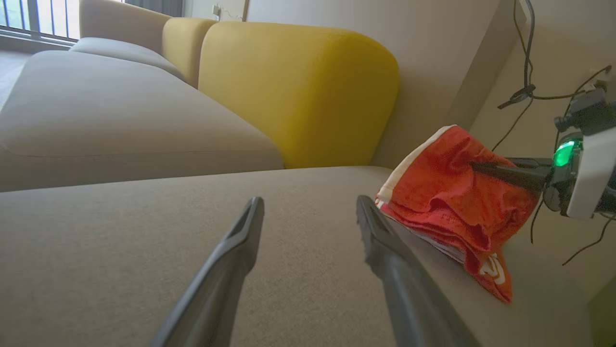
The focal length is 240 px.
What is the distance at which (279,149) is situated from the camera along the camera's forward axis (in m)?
0.69

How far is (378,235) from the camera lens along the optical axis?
0.259ft

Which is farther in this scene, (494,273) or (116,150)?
(116,150)

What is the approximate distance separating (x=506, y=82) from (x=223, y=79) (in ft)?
3.31

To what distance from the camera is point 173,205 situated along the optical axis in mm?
247

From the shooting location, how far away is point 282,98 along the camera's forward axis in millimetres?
700

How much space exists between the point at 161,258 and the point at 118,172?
30.5 centimetres

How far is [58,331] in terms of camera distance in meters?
0.12

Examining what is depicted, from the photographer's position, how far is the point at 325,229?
0.28 meters

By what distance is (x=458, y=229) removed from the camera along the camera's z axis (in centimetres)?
26.9

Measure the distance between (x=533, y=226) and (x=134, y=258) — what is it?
87.2cm

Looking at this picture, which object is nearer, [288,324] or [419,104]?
[288,324]

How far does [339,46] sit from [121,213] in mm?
578

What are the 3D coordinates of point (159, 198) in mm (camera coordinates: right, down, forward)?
(-160, 34, 252)

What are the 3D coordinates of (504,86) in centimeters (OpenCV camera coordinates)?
(58.0, -23.6, 67.3)

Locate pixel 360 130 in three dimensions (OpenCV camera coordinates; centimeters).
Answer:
(16.1, -10.8, 70.8)

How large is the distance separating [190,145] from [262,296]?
400 mm

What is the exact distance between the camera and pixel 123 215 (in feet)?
0.71

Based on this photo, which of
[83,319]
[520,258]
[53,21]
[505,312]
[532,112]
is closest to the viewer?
[83,319]

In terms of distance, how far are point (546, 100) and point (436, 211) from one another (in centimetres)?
61.2

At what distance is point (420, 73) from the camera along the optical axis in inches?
27.86

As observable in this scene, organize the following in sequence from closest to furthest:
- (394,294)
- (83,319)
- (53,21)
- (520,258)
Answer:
(394,294), (83,319), (520,258), (53,21)

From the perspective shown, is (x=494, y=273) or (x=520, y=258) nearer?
(x=494, y=273)
